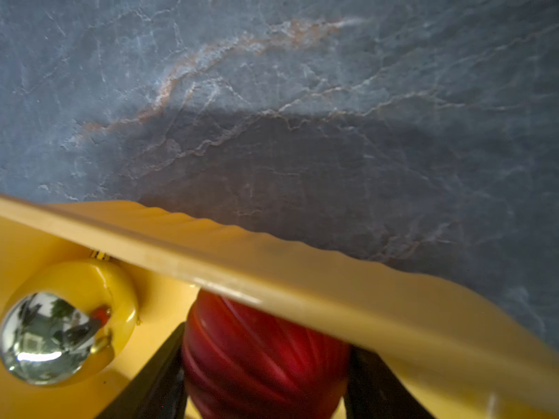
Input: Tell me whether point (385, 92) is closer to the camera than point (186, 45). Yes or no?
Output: yes
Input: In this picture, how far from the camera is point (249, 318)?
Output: about 2.6 in
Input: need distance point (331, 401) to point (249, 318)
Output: about 1.2 in
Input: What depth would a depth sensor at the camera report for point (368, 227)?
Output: about 4.0 in
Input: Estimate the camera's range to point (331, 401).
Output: about 2.7 in
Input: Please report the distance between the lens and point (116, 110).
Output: about 5.2 in
